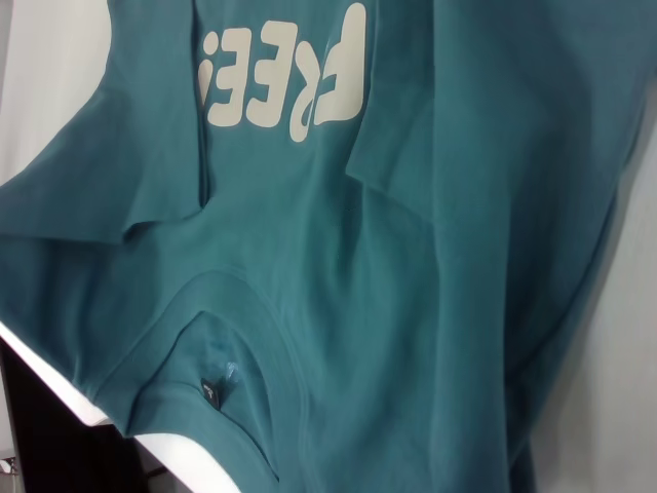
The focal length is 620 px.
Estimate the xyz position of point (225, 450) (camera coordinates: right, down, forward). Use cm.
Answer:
(-5.9, 10.9, 33.9)

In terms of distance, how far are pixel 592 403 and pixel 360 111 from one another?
0.14 metres

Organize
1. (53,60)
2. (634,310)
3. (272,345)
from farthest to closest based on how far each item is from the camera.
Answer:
(53,60)
(272,345)
(634,310)

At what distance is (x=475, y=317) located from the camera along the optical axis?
0.640 ft

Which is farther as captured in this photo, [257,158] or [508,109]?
[257,158]

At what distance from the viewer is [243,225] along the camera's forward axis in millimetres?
342

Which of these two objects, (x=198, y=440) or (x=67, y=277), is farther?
(x=67, y=277)

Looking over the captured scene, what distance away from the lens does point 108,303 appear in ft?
1.41

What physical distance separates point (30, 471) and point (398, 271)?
607 millimetres

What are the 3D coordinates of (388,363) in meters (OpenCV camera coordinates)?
(0.021, 0.045, 0.248)

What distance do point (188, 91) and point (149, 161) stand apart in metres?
0.06

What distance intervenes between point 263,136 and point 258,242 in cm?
5.8

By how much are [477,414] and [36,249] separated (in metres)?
0.33

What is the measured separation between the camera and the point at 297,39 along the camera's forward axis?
12.51 inches

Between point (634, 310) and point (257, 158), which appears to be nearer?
point (634, 310)

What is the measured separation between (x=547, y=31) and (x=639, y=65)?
3.4 centimetres

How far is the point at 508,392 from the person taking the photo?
21.4 cm

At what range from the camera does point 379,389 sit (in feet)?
0.82

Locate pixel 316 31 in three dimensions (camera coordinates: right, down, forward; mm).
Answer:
(-9, -106, 306)

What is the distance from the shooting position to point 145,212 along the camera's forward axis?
0.42m

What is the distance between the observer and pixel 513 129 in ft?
0.66

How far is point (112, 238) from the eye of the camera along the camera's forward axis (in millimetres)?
429

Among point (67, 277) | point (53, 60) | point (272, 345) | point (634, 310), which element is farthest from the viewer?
point (53, 60)
